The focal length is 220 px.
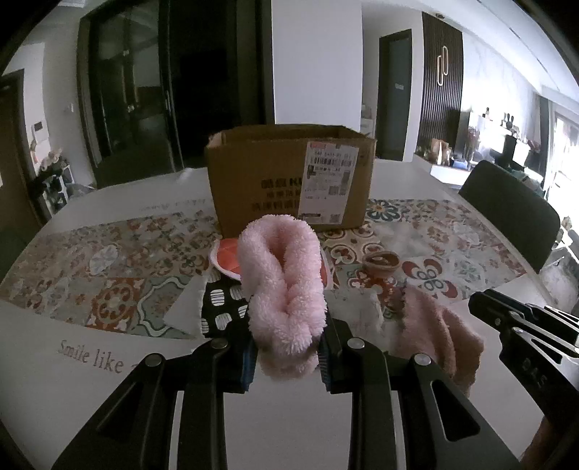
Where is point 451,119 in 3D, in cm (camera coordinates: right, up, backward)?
(208.0, 160.5, -189.8)

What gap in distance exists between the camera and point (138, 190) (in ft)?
1.869

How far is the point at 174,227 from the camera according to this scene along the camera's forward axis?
0.392m

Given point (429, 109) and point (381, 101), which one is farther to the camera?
point (381, 101)

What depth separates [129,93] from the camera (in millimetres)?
1075

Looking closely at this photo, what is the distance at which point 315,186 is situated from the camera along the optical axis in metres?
0.306

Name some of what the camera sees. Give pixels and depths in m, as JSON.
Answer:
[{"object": "small brown bowl", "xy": [382, 262], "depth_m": 0.291}, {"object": "open cardboard box", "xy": [290, 181], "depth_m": 0.295}, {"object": "fluffy pink rolled cloth", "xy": [282, 282], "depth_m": 0.101}]

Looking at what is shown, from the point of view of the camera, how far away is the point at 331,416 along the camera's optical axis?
0.499 ft

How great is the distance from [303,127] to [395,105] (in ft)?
10.685

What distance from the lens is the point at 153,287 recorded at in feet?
0.895

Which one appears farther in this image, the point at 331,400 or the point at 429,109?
the point at 429,109

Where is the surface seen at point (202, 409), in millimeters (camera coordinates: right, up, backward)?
(-23, -45, -45)

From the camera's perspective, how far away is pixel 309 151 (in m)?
0.272

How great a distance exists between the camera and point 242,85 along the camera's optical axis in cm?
124.2

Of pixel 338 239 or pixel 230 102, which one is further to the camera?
pixel 230 102

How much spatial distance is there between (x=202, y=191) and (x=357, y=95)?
4.366ft

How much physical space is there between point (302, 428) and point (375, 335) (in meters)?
0.117

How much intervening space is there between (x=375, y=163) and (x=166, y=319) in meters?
0.710
